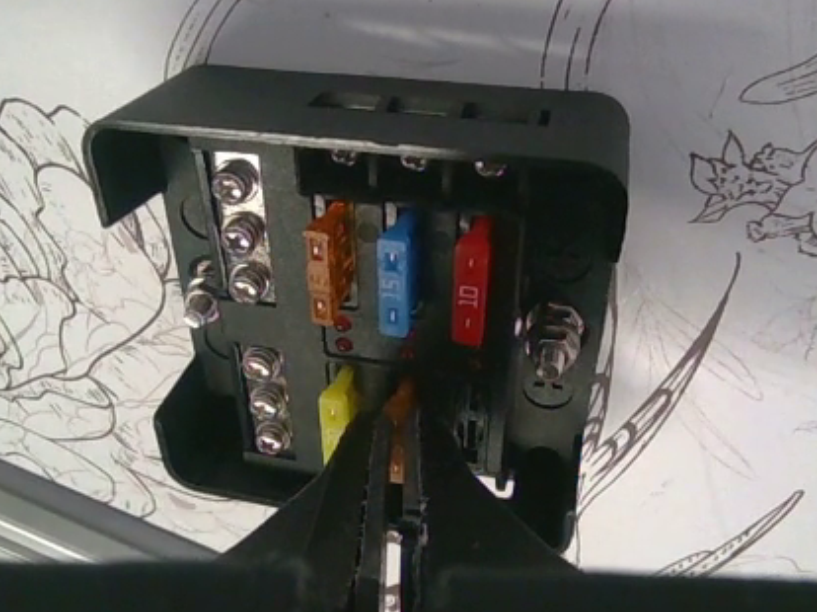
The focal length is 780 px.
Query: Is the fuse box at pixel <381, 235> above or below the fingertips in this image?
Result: Above
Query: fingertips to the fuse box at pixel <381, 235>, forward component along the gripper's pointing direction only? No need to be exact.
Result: ~1cm
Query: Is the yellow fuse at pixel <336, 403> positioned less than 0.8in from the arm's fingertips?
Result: Yes
